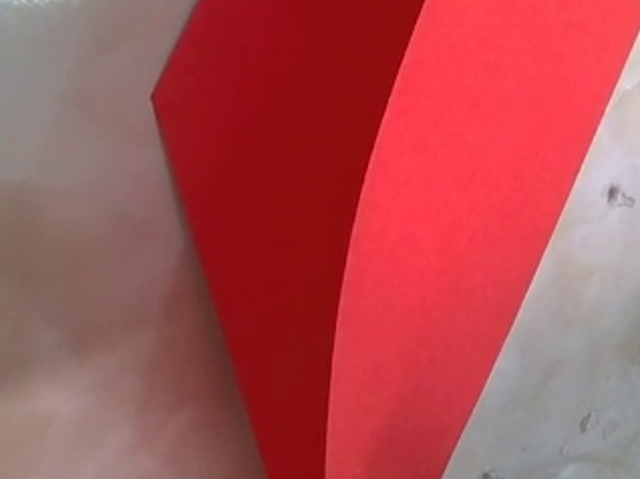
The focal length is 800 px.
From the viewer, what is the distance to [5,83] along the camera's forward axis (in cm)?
9.6

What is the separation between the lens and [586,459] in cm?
24.0

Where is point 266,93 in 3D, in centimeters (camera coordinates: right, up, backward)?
(-0.7, 1.8, -9.9)

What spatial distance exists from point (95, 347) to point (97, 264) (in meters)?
0.013

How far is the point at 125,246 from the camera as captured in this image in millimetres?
113

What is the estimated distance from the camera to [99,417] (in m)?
0.119

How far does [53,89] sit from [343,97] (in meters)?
0.037

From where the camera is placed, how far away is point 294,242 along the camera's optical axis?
0.097 metres

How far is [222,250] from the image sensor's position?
0.344 feet

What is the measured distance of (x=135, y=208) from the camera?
113mm

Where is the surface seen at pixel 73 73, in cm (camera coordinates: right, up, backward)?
(-3.1, 2.1, -10.1)

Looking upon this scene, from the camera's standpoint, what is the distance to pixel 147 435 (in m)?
0.126

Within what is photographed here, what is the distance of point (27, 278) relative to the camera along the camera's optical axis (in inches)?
4.13

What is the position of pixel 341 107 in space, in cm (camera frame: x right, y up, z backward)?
(0.2, 1.5, -9.3)

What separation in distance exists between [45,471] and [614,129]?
14.6 centimetres
